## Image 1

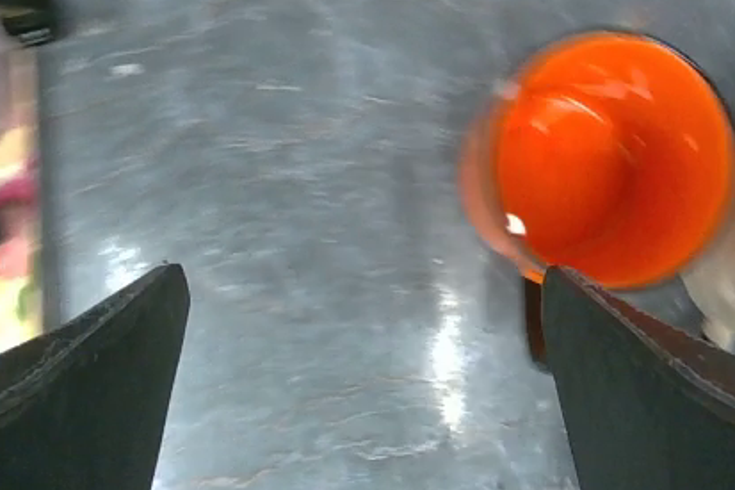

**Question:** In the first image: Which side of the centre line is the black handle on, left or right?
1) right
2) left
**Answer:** 2) left

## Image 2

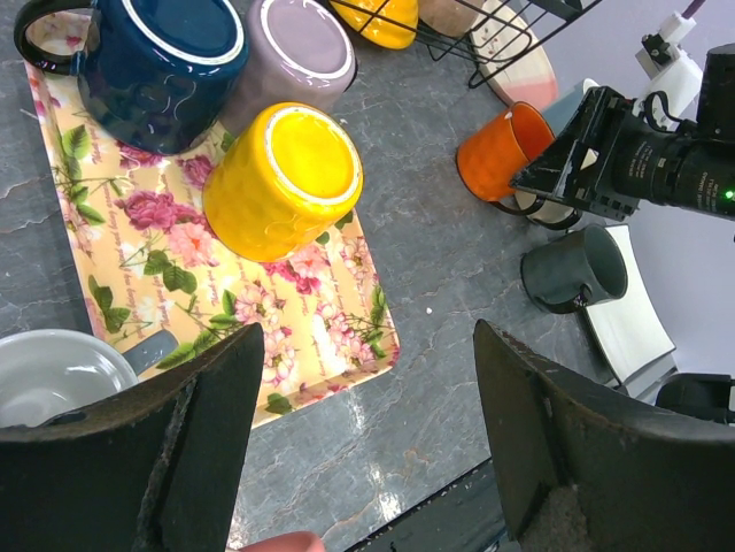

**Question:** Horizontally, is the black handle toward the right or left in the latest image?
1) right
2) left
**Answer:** 2) left

